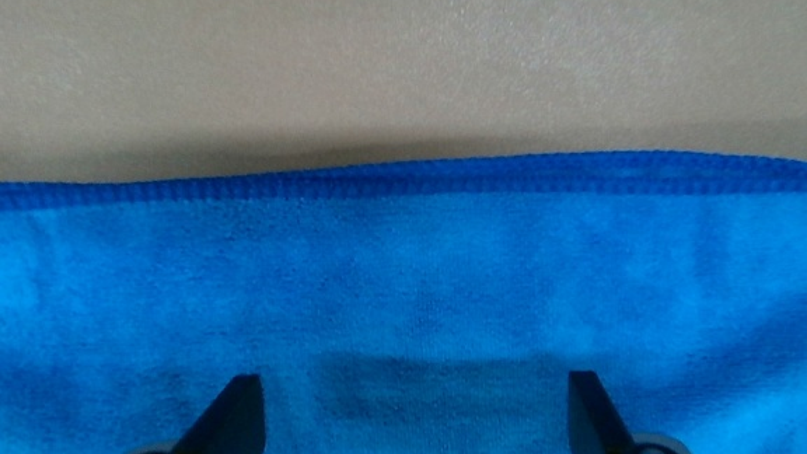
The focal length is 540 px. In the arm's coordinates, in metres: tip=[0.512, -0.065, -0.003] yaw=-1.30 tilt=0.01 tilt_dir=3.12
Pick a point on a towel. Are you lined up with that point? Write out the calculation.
Towel: at (449, 314)
Spot straight below the gripper: (416, 385)
Gap right in the picture ≈ 0.010 m
Gap up in the picture ≈ 0.024 m
Picture right, in the arm's axes = (cos(yaw), sin(yaw)) = (cos(-1.30), sin(-1.30)) = (0.267, -0.964)
Picture up, in the arm's axes = (-sin(yaw), cos(yaw)) = (0.964, 0.267)
Move = gap right · picture right + gap up · picture up = 0.010 · (0.267, -0.964) + 0.024 · (0.964, 0.267) = (0.026, -0.003) m
Goal = tip + move = (0.512, -0.065) + (0.026, -0.003) = (0.538, -0.068) m
Distance to move = √(0.026² + (-0.003)²) = 0.026 m
Lined up (within 0.02 m)? 0.026 ≥ 0.02, so no
